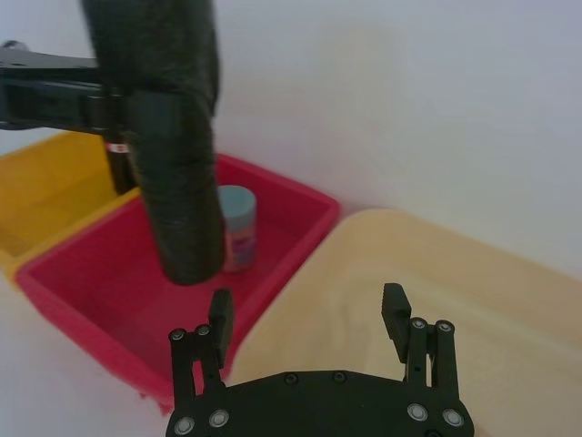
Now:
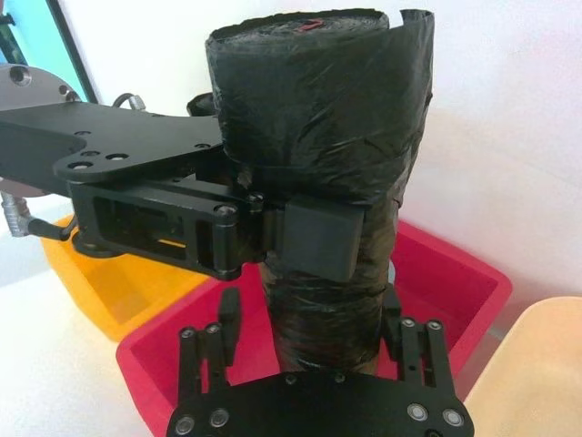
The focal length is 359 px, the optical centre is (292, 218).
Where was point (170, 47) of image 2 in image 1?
[43, 17]
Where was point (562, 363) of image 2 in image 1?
[375, 259]
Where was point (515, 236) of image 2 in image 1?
[339, 169]
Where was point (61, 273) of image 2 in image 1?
out of view
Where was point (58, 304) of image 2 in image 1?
out of view
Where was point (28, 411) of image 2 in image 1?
out of view
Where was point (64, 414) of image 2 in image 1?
out of view
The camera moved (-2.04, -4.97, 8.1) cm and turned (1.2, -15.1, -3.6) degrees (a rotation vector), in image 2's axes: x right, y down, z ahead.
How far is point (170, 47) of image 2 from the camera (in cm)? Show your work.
Same point in image 1: (43, 17)
Lens distortion: small
Corrected for the turn = (43, 17) rotated by (-1.2, 15.1, 3.6) degrees = (176, 40)
Parallax in y = 40 − 47 = -7 px, too small to triangulate
Estimated depth ≈ 47.5 cm
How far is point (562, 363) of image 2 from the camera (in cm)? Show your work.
Same point in image 1: (375, 259)
Lens distortion: small
Corrected for the turn = (375, 259) rotated by (-1.2, 15.1, 3.6) degrees = (481, 280)
Parallax in y = 280 − 363 = -83 px
Pixels from centre = 280 − 218 = 62 px
Depth = (focal length × move down − pixels from centre × move ahead) / parallax = (359 × (-4.97) − 62 × 8.1) / (-83) = (-1784.23 − 502.2) / (-83) = -2286.43 / (-83) = 27.5 cm
